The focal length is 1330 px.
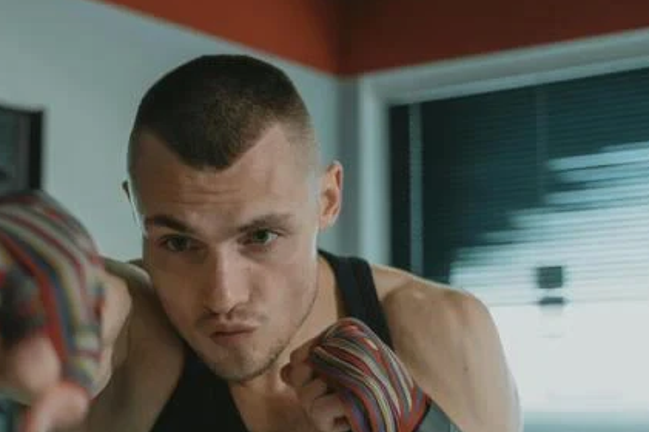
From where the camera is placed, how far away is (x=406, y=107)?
5.05 meters

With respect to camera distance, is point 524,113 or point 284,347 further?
point 524,113

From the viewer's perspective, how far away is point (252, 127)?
4.84 feet

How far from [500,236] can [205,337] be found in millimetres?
3326

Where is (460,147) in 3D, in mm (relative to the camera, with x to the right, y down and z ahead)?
(492, -249, 4895)

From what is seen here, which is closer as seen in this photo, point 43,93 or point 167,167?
point 167,167

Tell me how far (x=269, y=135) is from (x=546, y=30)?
3227 millimetres

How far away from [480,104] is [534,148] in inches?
11.5

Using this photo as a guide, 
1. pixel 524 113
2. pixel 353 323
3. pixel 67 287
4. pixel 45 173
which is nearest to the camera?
pixel 67 287

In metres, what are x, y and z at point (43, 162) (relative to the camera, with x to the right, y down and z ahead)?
(-0.79, -0.15, 3.70)

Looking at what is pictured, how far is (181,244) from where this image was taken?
4.77 feet

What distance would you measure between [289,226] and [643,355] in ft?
10.1

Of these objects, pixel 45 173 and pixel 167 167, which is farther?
pixel 45 173

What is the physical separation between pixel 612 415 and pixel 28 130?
2.06 m

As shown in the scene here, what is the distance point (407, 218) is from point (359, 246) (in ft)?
0.77

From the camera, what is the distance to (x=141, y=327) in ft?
5.31

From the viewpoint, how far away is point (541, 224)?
15.1 feet

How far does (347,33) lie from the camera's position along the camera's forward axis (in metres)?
5.07

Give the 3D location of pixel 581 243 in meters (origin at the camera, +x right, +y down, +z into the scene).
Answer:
(0.86, 0.09, 4.50)

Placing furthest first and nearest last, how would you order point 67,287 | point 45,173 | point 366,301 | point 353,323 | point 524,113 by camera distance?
point 524,113, point 45,173, point 366,301, point 353,323, point 67,287

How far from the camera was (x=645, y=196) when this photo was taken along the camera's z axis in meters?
4.41

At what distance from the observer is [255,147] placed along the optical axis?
57.8 inches

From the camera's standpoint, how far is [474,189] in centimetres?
484
